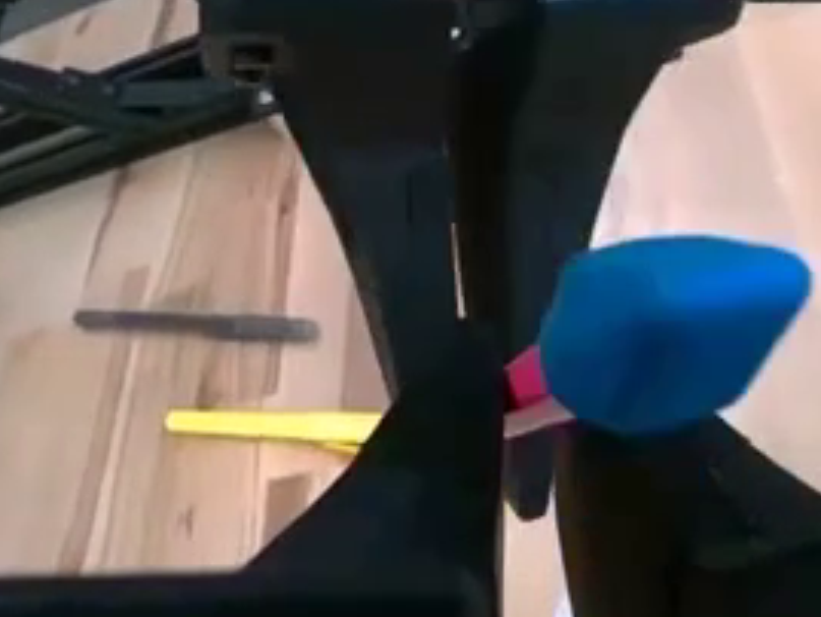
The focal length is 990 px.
Q: Determine the physical width of the blue cap at (660, 334). In millimeters, please.
A: 18 millimetres
Q: depth of the blue cap at (660, 334)
In millimeters, please.
A: 70 millimetres
